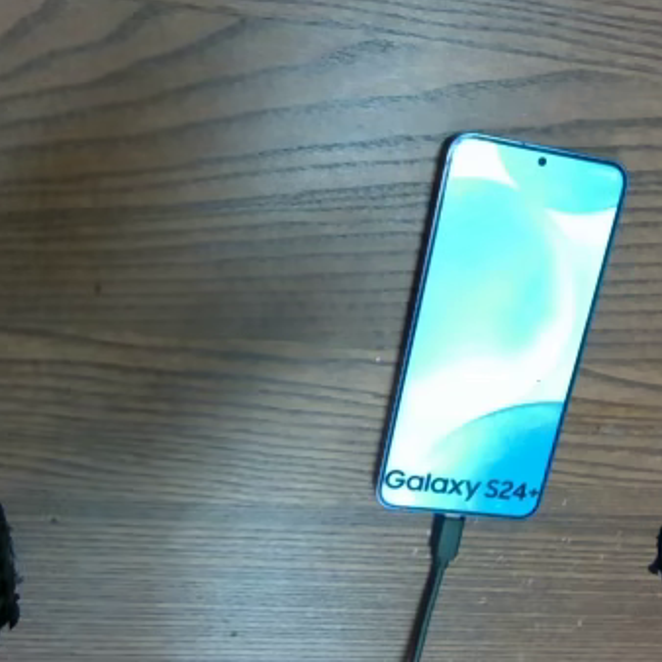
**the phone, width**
7.5 cm

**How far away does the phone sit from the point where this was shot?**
25.9 cm

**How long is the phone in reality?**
15.7 cm

